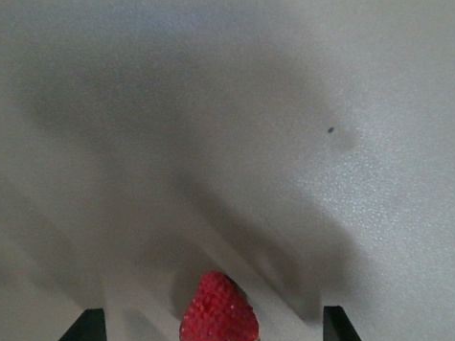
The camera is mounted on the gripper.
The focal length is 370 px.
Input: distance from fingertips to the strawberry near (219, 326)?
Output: 2.6cm
